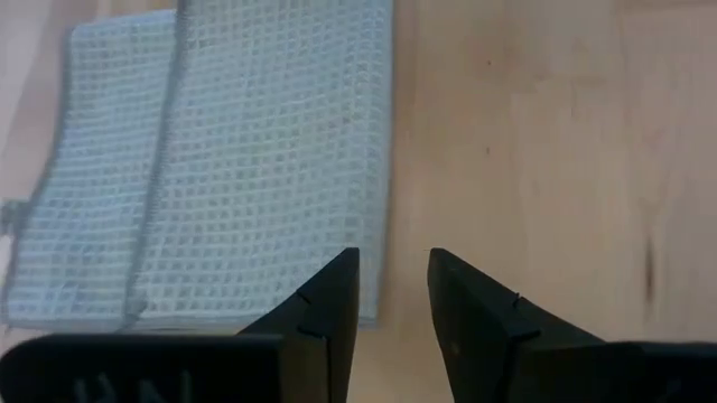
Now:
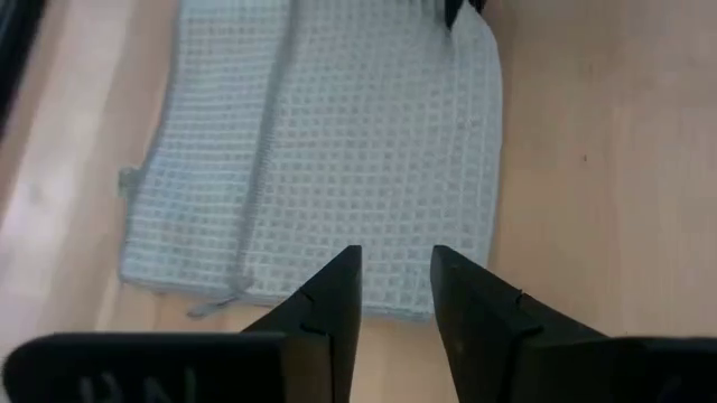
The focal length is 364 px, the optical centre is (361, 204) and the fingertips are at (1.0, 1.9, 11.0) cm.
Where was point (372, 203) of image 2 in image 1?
[266, 208]
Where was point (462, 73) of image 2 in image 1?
[346, 69]
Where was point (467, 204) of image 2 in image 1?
[352, 196]
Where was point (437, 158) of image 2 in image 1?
[325, 154]
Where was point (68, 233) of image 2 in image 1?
out of view
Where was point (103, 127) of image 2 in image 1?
out of view
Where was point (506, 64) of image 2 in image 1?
[396, 60]
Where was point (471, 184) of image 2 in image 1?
[356, 176]
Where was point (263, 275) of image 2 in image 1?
[157, 296]
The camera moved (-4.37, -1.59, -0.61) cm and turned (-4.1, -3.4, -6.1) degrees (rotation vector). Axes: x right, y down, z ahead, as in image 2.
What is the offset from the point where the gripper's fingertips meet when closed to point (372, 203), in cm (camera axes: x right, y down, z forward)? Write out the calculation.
In image 1: (266, 208)
Lens distortion: small
Corrected for the turn = (266, 208) rotated by (4.1, 3.4, 6.1) degrees = (290, 173)
Shift in x = 290 − 372 = -82 px
Pixels from centre = 290 − 361 = -71 px
Depth = (focal length × move right − pixels from centre × move ahead) ÷ shift = (364 × (-4.37) − (-71) × (-0.61)) ÷ (-82) = (-1590.68 − 43.31) ÷ (-82) = -1633.99 ÷ (-82) = 19.9 cm
Right of the camera = (x − centre x) × depth ÷ focal length = (372 − 361) × 19.9 ÷ 364 = 0.6 cm
Down from the camera = (y − centre y) × depth ÷ focal length = (203 − 204) × 19.9 ÷ 364 = -0.1 cm
From the fingertips = (right, down, depth) − fingertips = (0.6, -0.1, 19.9) − (1.0, 1.9, 11.0) = (-0.4, -2.0, 8.9) cm
Between the fingers? no
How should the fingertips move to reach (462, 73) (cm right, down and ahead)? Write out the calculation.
In image 1: (346, 69)
Lens distortion: small
Corrected for the turn = (346, 69) rotated by (4.1, 3.4, 6.1) degrees = (384, 39)
Shift in x = 384 − 462 = -78 px
Pixels from centre = 384 − 361 = 23 px
Depth = (focal length × move right − pixels from centre × move ahead) ÷ shift = (364 × (-4.37) − 23 × (-0.61)) ÷ (-78) = (-1590.68 − (-14.03)) ÷ (-78) = -1576.65 ÷ (-78) = 20.2 cm
Right of the camera = (x − centre x) × depth ÷ focal length = (462 − 361) × 20.2 ÷ 364 = 5.6 cm
Down from the camera = (y − centre y) × depth ÷ focal length = (73 − 204) × 20.2 ÷ 364 = -7.3 cm
From the fingertips = (right, down, depth) − fingertips = (5.6, -7.3, 20.2) − (1.0, 1.9, 11.0) = (4.6, -9.2, 9.2) cm
Between the fingers? no
